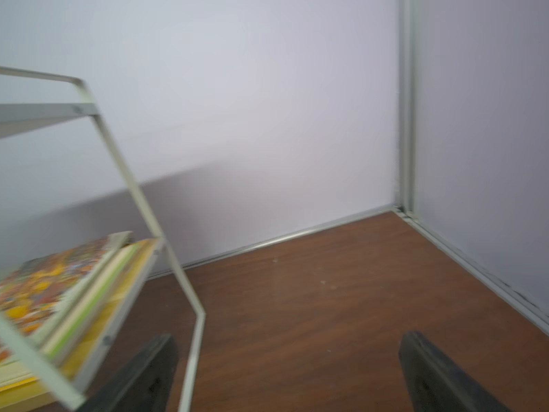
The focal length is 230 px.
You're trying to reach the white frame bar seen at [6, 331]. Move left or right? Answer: left
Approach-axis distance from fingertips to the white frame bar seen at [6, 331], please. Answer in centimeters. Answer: roughly 3.2 cm
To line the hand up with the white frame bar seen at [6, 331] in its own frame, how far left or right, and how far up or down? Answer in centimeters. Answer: left 16.8 cm, down 4.2 cm
